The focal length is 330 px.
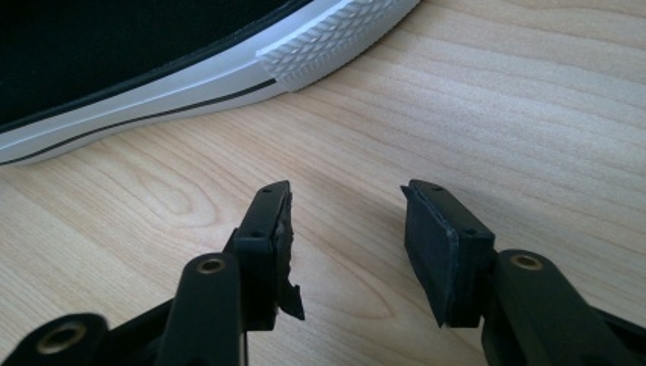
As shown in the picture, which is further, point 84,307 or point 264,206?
point 84,307

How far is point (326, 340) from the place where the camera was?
0.117 meters

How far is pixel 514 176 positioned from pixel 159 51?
0.127m

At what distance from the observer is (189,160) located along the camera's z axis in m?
0.141

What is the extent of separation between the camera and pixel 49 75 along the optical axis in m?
0.112

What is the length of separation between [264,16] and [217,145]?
57 mm

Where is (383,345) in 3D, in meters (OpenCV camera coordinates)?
(0.021, 0.056, 0.113)

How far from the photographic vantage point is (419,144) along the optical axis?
0.122 meters

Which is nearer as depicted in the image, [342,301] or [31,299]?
[342,301]

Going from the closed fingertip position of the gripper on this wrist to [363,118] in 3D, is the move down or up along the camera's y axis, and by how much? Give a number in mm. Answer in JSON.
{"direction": "up", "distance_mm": 31}

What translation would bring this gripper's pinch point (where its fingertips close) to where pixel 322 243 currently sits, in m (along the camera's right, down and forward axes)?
(-0.009, 0.016, 0.011)

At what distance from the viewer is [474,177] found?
116mm

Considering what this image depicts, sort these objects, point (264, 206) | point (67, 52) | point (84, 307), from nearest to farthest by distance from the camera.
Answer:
point (264, 206) < point (67, 52) < point (84, 307)

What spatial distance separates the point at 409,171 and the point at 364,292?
46 millimetres

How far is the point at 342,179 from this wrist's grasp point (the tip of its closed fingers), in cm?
1.6

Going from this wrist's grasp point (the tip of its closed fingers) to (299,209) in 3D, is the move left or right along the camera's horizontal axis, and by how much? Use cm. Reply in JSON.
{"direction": "left", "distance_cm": 1.8}

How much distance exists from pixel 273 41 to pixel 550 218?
0.356 feet

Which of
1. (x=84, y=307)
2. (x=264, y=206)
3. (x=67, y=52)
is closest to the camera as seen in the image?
(x=264, y=206)

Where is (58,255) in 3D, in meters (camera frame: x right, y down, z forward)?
(-0.119, 0.033, 0.148)

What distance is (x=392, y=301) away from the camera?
0.377 ft

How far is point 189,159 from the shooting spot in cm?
14.1

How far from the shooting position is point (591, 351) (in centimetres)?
4.7

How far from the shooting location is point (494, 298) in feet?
0.218

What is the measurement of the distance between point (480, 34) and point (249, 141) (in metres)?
0.098

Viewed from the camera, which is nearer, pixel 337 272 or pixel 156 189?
pixel 337 272

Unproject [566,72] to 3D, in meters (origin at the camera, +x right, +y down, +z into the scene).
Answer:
(0.085, -0.039, 0.115)
